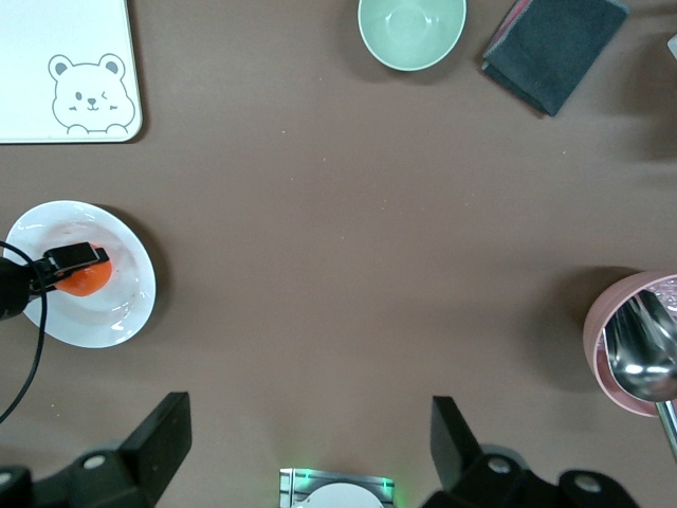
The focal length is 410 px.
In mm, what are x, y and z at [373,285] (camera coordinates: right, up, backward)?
(48, -43, -601)

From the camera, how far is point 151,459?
118 millimetres

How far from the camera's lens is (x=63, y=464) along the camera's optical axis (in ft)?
2.40

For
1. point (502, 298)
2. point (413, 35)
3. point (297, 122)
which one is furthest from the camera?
point (502, 298)

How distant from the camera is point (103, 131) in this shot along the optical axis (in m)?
0.56

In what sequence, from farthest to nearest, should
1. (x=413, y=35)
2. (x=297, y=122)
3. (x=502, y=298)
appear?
(x=502, y=298) > (x=297, y=122) > (x=413, y=35)

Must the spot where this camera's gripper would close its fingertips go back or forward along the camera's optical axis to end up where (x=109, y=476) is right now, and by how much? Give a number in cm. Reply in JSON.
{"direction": "back", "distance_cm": 6.3}

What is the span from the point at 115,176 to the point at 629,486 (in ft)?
3.09

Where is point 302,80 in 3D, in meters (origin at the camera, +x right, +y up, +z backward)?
(-0.051, 0.227, -0.530)

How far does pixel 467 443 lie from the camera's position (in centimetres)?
11.6

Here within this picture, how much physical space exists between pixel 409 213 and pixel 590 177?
24.3 cm

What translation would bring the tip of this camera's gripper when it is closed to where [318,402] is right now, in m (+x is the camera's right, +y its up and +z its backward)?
(-0.025, -0.178, -0.498)

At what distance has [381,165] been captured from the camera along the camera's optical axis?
1.816ft

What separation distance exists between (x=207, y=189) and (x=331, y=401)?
1.247ft

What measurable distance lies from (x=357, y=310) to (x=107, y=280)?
1.224 feet

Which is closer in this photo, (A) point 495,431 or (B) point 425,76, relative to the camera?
(B) point 425,76

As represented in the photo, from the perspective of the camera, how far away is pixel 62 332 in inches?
24.56

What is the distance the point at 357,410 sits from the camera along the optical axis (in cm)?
66.1

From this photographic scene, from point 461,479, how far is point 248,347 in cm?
57.4

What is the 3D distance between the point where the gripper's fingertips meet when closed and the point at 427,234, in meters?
0.44

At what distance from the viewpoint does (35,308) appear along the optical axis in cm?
61.7

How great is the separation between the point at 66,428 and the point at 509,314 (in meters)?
0.77

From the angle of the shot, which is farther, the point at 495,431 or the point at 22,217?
the point at 495,431

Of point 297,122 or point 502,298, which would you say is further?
point 502,298

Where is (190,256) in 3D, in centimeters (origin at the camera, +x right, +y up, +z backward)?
(-22.3, -0.1, -60.7)

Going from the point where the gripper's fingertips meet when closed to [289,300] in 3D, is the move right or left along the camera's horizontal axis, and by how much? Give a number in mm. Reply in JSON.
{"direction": "left", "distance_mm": 67}

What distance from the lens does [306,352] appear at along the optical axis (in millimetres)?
638
